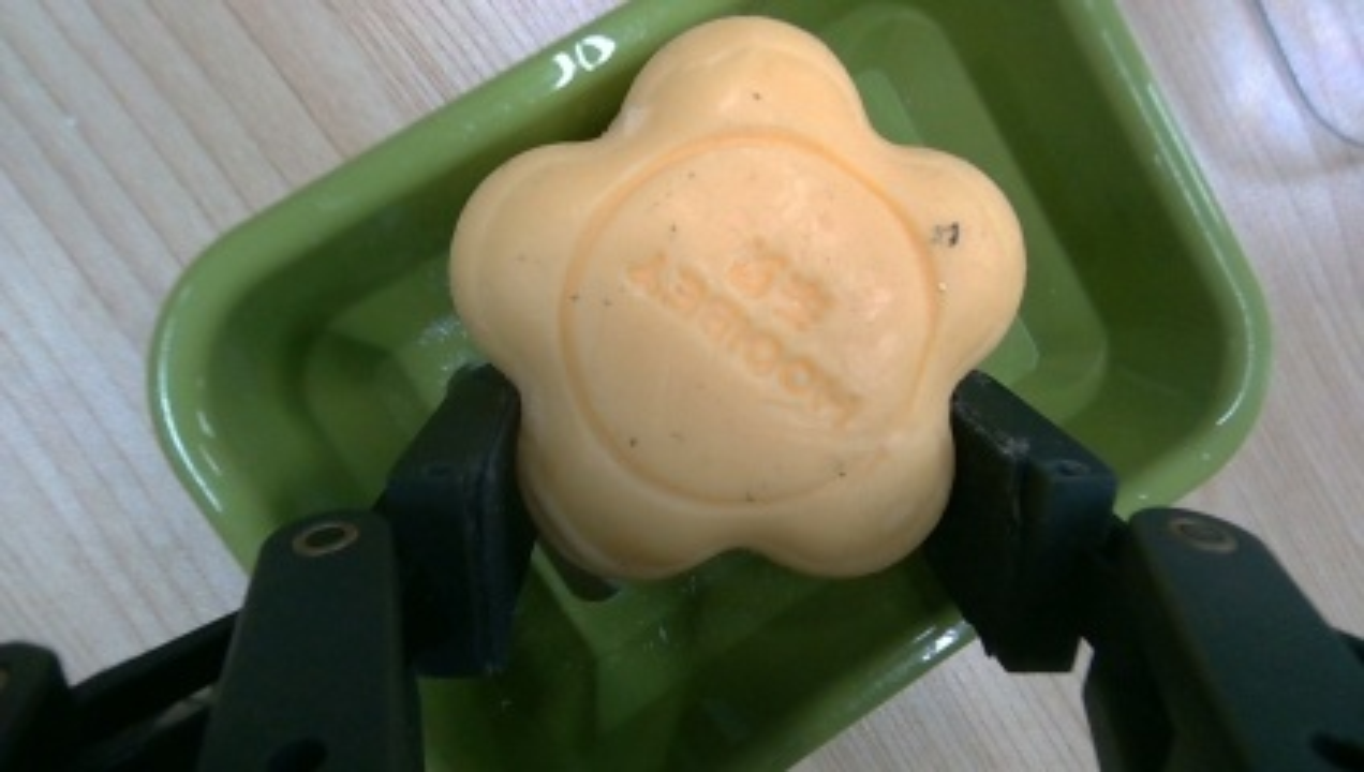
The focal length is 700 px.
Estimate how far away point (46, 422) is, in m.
0.107
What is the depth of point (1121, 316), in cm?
10.4
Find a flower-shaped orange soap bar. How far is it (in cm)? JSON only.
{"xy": [735, 268], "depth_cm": 6.4}
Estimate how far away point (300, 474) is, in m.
0.086
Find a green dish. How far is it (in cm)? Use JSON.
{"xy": [702, 673], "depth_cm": 10.3}
